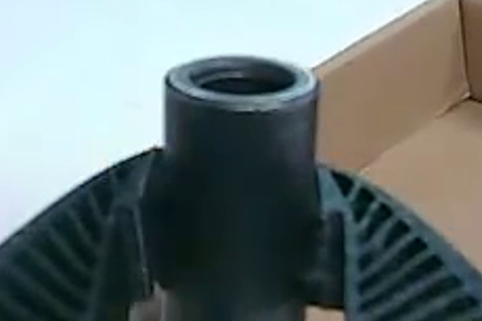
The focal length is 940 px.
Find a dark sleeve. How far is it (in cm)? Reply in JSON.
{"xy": [237, 129], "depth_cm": 10.7}
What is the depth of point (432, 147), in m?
0.31
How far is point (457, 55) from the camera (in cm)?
32.8
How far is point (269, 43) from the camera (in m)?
0.40
